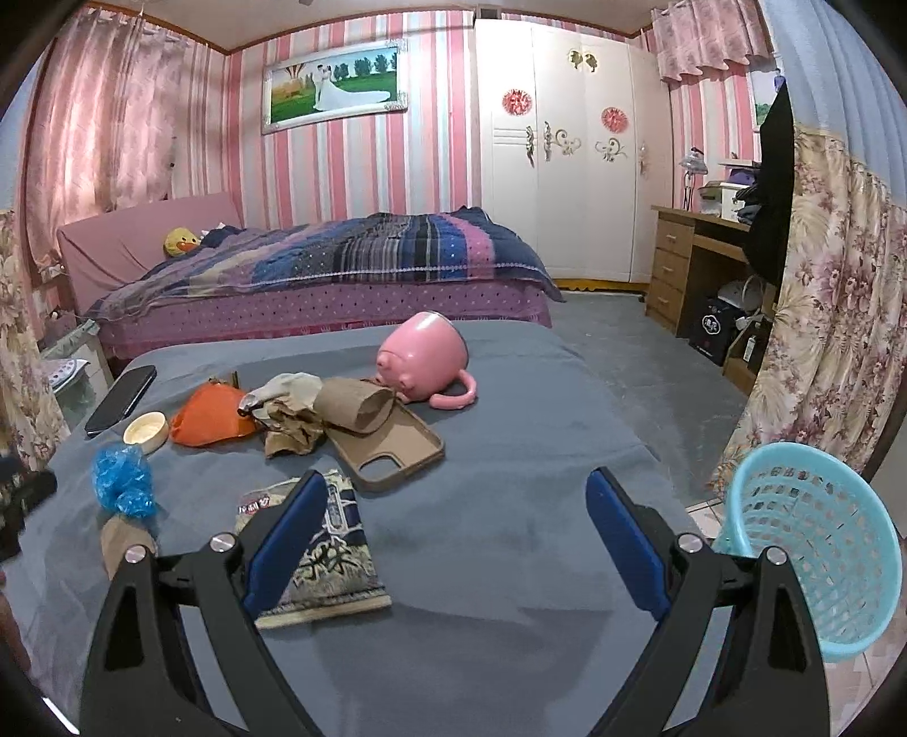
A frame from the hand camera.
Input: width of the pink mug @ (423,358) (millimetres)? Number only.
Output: 91
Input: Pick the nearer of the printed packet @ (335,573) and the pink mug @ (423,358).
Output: printed packet
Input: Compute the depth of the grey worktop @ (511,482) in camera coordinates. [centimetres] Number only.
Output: 24.3
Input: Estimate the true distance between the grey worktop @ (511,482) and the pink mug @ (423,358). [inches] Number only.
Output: 5.5
